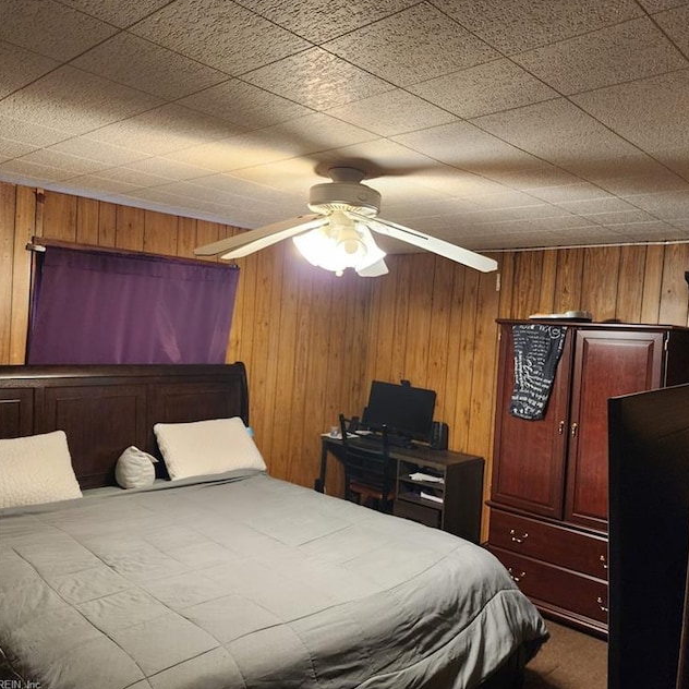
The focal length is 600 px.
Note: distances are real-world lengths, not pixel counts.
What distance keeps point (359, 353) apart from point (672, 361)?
2.65m

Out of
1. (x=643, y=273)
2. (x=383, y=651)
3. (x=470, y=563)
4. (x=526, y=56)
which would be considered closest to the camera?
(x=526, y=56)

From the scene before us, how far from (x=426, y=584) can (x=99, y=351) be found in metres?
2.38

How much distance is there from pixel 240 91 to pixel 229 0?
506mm

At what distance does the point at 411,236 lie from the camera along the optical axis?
2.60m

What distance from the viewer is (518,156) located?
2276 mm

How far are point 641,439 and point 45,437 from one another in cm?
315

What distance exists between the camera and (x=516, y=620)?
2547mm

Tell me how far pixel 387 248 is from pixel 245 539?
2.81 m

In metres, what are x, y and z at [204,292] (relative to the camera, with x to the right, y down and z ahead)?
(-0.96, -0.36, 4.11)

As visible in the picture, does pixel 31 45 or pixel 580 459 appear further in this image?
pixel 580 459

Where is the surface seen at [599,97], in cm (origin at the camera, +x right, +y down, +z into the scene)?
(71, -69, 168)

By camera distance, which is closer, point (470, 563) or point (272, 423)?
point (470, 563)

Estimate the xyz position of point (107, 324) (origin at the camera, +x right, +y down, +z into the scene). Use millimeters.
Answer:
(-1437, -122, 3633)

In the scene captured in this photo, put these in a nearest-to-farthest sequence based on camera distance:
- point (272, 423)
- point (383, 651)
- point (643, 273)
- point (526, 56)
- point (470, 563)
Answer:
point (526, 56), point (383, 651), point (470, 563), point (643, 273), point (272, 423)

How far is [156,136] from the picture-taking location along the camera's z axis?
7.45ft

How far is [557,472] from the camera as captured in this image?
3628 millimetres

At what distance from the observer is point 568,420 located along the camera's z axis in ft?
11.8

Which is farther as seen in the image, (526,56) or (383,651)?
(383,651)

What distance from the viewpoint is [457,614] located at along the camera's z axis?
7.68ft

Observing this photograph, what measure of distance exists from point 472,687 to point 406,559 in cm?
51

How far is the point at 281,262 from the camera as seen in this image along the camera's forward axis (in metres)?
4.64

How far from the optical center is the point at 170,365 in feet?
12.8
